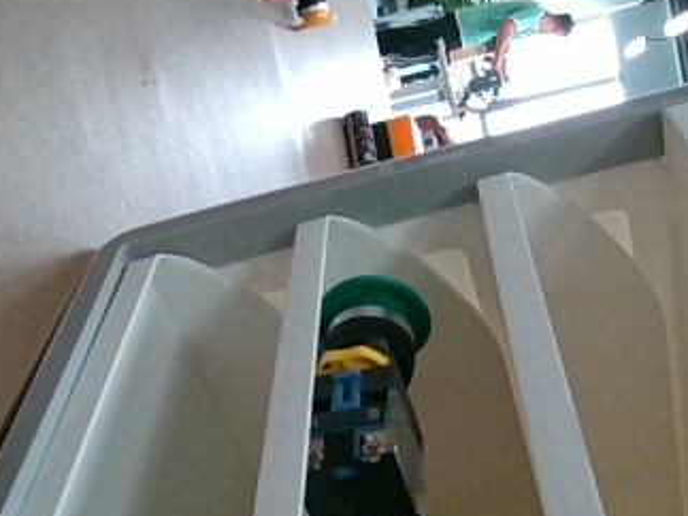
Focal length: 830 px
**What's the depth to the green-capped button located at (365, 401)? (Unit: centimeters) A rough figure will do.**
That's 23 centimeters.

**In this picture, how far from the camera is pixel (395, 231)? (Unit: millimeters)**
309 millimeters, roughly.

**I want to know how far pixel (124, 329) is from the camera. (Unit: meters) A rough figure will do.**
Its depth is about 0.28 meters.

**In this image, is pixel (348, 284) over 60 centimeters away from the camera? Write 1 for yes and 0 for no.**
0

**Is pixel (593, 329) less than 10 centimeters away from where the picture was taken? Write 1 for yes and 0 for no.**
0

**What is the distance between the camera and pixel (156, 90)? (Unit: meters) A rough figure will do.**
Pixel (156, 90) sits about 0.41 meters away.

